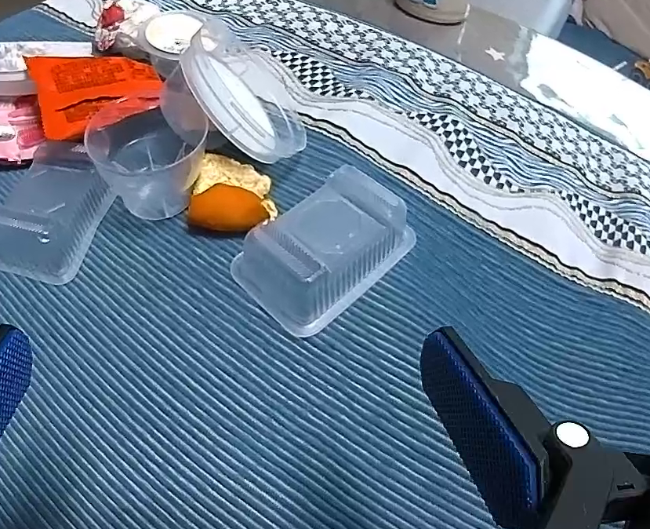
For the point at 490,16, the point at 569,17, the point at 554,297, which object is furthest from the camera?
the point at 569,17

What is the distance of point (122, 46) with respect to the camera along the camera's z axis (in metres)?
0.321

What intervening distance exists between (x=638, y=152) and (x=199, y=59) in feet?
1.247

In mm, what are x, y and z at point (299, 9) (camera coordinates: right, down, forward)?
(-17, -241, 416)

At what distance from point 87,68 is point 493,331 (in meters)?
0.286

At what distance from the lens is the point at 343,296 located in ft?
0.786

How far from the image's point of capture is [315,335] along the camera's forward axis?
0.744 feet

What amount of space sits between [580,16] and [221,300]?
1734 mm

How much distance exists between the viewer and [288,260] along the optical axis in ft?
0.729

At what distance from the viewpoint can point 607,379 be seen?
230 millimetres

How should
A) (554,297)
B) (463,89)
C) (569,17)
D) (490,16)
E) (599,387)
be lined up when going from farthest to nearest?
(569,17) → (490,16) → (463,89) → (554,297) → (599,387)

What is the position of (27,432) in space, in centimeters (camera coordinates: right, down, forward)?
(-12.3, 7.8, 17.1)

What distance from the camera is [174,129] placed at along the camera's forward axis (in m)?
0.263

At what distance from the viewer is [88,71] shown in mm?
259

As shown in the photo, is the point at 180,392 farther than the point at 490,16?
No

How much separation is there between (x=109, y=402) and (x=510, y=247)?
23.3 centimetres

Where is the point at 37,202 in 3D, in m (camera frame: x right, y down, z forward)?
(-0.148, -0.029, 0.217)

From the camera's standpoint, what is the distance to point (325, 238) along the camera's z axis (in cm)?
23.1

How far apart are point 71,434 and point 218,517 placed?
0.232 feet

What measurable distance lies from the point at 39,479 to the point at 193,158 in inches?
6.83

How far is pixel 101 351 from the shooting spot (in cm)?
20.2

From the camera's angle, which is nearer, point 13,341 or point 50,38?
point 13,341

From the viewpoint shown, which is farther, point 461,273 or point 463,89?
point 463,89
